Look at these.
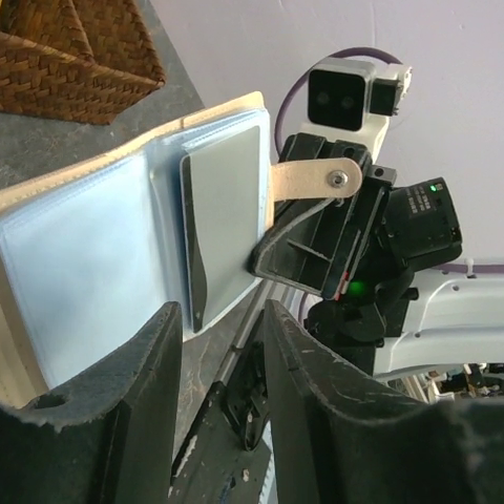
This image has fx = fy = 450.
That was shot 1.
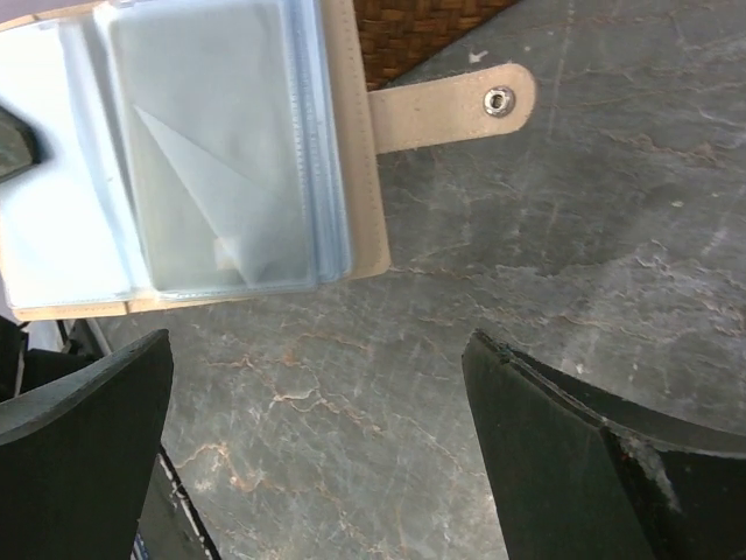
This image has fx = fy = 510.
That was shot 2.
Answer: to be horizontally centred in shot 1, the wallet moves right.
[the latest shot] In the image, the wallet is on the left.
